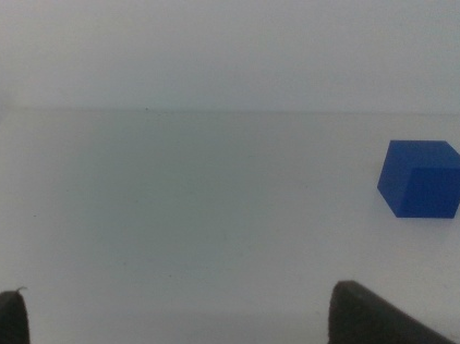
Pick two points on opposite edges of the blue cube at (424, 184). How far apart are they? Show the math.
True span ≈ 6.7 cm
Opposite edges: (424, 216), (425, 140)
Span in the image = √((425 − 424)² + (216 − 140)²) = 76 px
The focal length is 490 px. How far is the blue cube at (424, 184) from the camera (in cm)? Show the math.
Distance = focal length × true span / span in the image = 490 × 6.7 / 76 = 43.2 cm
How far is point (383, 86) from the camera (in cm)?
59.8
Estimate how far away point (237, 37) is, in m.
0.566
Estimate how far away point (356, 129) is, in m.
0.583
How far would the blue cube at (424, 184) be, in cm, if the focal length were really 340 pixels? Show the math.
Distance = focal length × true span / span in the image = 340 × 6.7 / 76 = 30.0 cm
